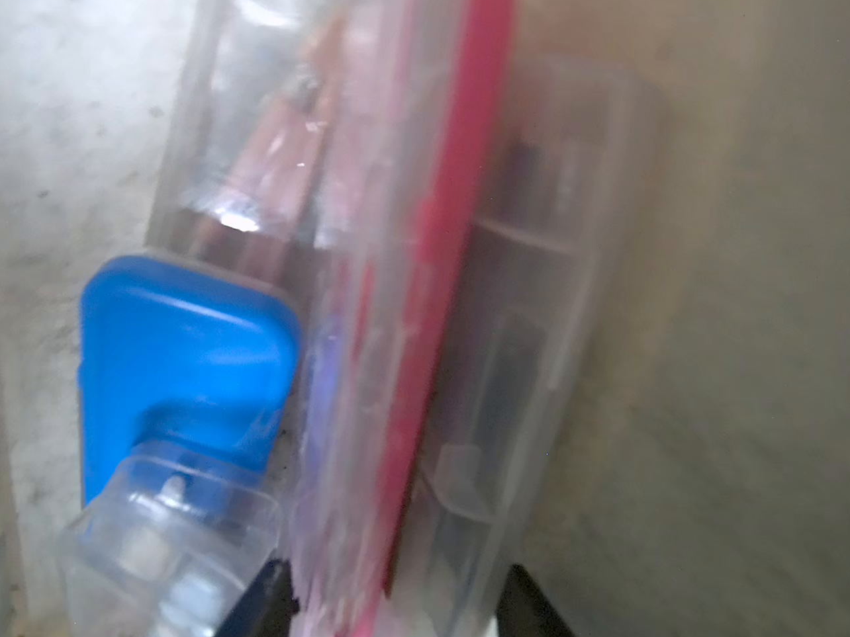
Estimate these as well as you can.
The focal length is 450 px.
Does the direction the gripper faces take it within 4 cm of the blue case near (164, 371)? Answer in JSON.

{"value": false}

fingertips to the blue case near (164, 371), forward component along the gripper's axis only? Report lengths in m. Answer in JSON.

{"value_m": 0.019}

